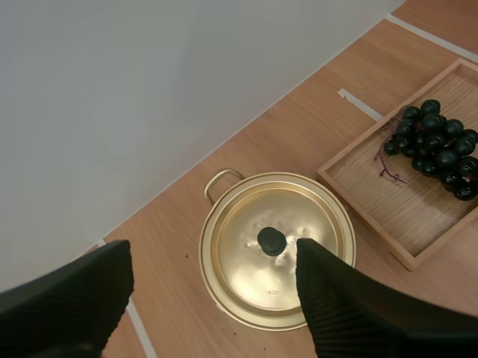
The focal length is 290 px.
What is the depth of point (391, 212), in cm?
35.6
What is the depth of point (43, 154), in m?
0.308
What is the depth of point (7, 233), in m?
0.352
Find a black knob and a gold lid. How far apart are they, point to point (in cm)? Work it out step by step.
Black knob: at (272, 242), depth ~ 29.0 cm
Gold lid: at (249, 283), depth ~ 30.8 cm
Gap in the image plane ~ 5.3 cm
Depth gap = 30.8 - 29.0 = 1.8 cm
Total distance = sqrt(gap in the image plane**2 + depth gap**2) = sqrt(5.3**2 + 1.8**2) = 5.6 cm
